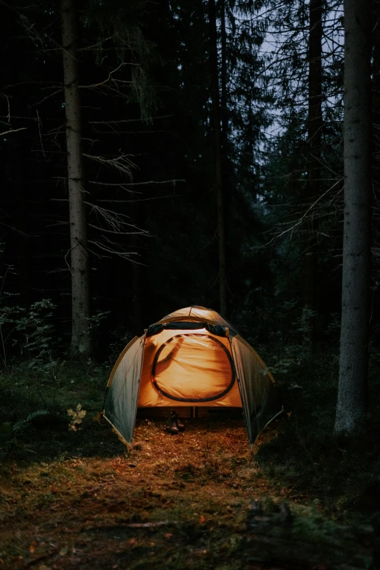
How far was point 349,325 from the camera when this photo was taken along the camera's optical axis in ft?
17.4

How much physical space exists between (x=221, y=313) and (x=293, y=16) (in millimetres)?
7714

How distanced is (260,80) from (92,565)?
43.9 ft

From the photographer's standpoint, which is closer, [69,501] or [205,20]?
[69,501]

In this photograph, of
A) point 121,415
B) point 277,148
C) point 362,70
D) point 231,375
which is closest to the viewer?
point 362,70

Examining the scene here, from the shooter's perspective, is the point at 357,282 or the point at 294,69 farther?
the point at 294,69

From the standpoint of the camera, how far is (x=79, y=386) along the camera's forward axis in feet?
26.2

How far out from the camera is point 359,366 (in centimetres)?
527

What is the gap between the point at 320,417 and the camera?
20.6 feet

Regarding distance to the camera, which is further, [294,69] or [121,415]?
[294,69]

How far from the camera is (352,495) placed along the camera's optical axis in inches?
165

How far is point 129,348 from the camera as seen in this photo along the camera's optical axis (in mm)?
6992

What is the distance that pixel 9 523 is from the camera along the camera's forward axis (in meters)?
3.83

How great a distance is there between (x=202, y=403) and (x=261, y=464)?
2.21 m

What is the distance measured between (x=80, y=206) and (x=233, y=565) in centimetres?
786

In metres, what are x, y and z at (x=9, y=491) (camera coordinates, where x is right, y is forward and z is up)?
(-1.80, 4.39, -2.06)

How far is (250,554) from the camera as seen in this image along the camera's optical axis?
10.2 feet

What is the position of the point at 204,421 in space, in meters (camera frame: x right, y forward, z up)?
(0.25, 7.38, -2.28)

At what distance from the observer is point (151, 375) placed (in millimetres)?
7613

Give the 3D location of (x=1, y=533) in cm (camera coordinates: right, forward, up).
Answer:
(-155, 362, -205)

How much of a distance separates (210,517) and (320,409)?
318 cm

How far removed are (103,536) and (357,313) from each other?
362 cm

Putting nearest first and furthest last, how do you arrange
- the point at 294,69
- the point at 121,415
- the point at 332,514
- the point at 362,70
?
the point at 332,514, the point at 362,70, the point at 121,415, the point at 294,69
